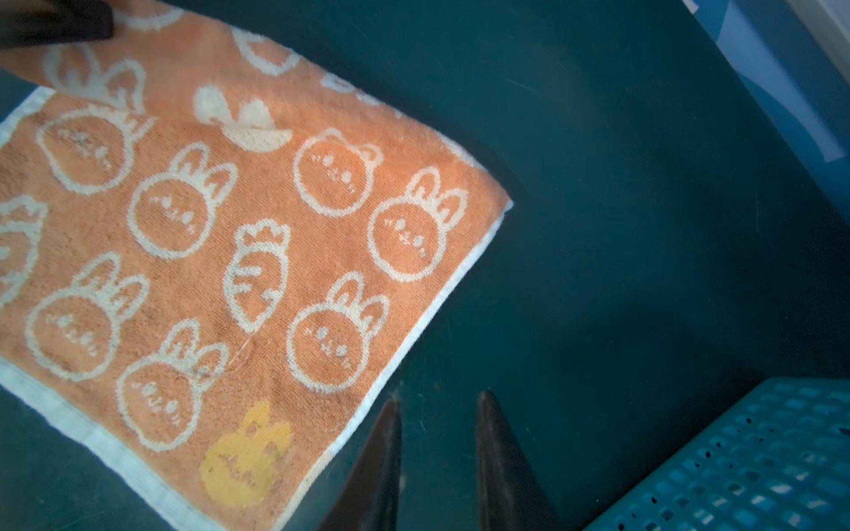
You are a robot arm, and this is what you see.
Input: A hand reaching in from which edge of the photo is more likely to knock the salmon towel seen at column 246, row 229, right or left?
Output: Left.
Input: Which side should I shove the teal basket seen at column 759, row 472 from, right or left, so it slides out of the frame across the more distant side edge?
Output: Right.
